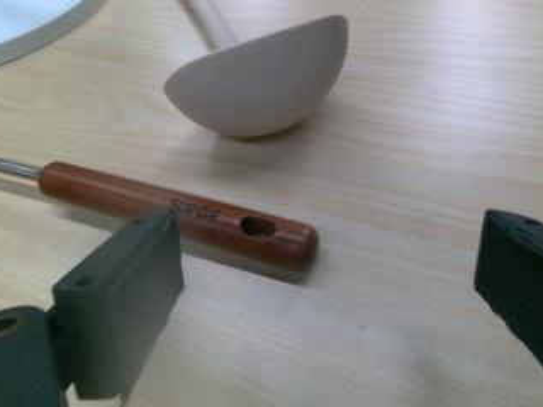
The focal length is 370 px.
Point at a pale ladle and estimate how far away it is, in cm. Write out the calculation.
Location: (246, 90)
Edge pixels: (188, 64), (333, 81)
Span in pixels = √((333 - 188)² + (81 - 64)²) = 146 px
Physical span ≈ 6.2 cm
Distance = focal length × physical span / span in pixels = 370 × 6.2 / 146 = 15.7 cm
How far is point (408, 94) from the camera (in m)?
0.203
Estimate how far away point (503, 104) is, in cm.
19.3
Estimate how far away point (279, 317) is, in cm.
13.6
